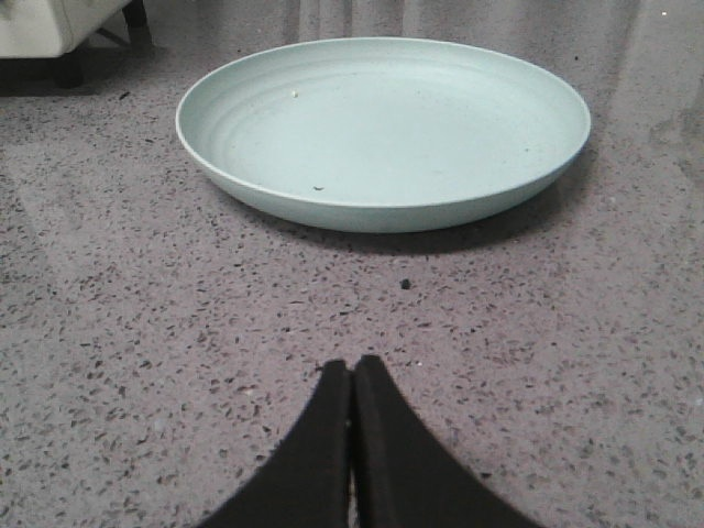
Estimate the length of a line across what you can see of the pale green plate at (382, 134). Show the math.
True size ~ 18.3 cm
Edges: (179, 134), (587, 134)
Size in the image = 587 - 179 = 408 px
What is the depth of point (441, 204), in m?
0.197
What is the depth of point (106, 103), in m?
0.339
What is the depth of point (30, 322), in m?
0.189
